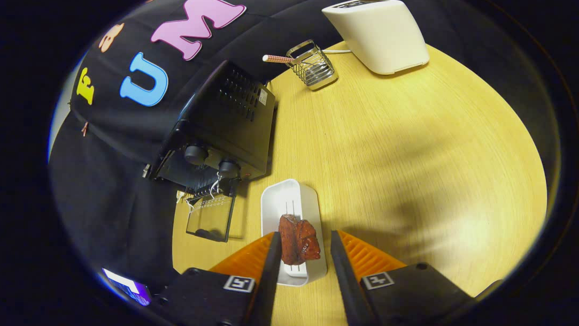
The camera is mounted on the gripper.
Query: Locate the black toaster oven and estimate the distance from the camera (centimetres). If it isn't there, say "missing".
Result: [222, 123], 26.4 centimetres
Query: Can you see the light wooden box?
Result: No.
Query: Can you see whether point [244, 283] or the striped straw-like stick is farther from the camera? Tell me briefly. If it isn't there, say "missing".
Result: Farther: the striped straw-like stick
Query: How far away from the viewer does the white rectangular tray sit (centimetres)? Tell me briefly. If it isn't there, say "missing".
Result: About 25.6 centimetres.
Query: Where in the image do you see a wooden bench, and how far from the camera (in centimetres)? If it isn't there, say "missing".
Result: [409, 139], 18.6 centimetres
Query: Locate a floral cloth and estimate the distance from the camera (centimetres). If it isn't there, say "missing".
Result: missing
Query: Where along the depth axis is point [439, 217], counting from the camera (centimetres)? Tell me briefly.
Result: It's about 12.5 centimetres away.
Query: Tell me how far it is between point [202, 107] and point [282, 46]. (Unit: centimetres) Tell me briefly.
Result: About 51.9 centimetres apart.
